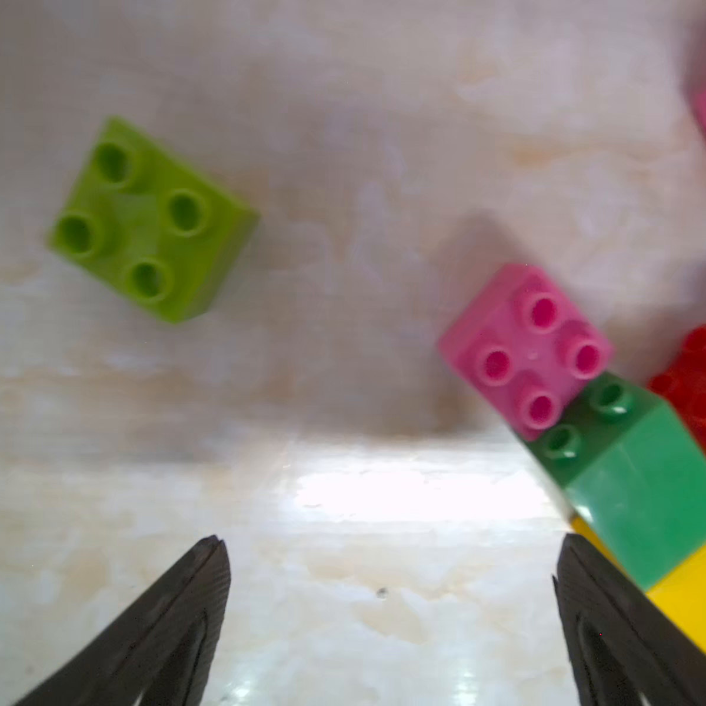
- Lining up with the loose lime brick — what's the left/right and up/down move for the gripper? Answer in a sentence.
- The sideways and vertical offset from the gripper's axis to the loose lime brick is 5.1 cm to the left and 7.1 cm up.
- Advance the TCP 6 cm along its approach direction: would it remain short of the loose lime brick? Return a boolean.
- False
